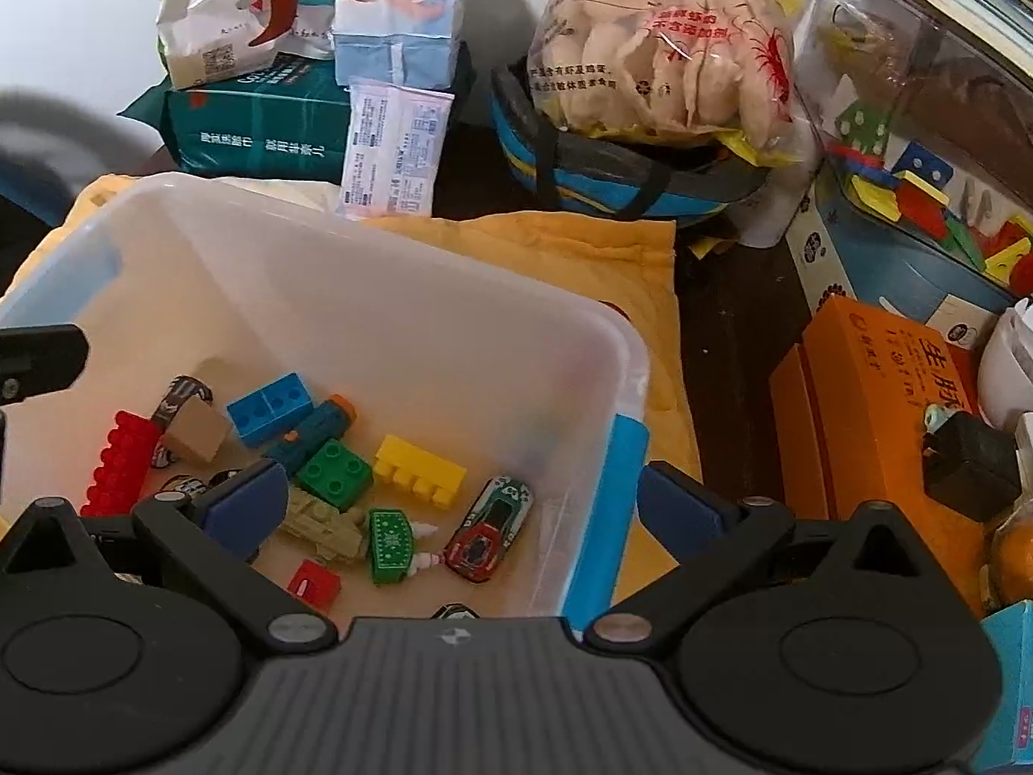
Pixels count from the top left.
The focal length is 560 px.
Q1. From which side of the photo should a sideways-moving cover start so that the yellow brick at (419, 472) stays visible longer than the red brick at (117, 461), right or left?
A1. left

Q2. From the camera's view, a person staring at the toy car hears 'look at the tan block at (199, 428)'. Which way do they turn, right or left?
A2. left

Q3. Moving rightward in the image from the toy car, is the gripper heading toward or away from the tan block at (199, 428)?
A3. away from

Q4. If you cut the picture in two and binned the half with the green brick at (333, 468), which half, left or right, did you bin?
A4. left

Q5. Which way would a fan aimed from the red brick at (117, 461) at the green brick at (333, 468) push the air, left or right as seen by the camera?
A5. right

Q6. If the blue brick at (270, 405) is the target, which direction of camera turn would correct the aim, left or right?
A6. left

